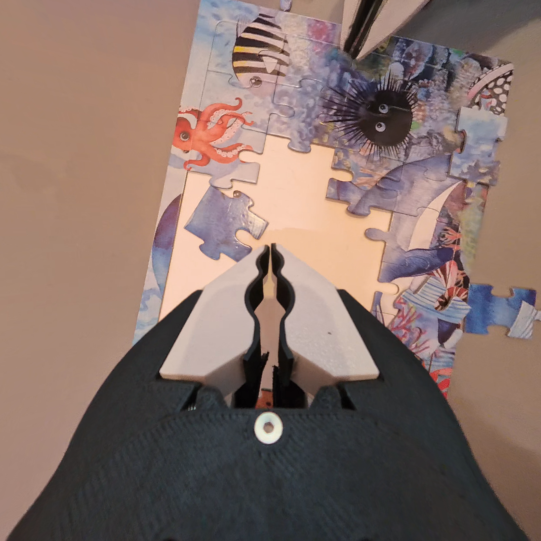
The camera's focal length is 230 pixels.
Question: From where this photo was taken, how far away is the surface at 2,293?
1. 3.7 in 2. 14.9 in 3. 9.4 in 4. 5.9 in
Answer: 4

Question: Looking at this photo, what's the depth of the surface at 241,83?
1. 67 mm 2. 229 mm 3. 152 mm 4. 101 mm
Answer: 3

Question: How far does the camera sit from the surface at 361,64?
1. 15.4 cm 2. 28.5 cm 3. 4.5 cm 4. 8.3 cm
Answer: 1

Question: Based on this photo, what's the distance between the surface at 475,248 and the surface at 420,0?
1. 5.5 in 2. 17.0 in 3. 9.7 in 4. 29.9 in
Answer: 1

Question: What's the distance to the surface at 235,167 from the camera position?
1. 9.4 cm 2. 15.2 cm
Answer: 2

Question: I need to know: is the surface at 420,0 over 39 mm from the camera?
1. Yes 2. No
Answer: 1

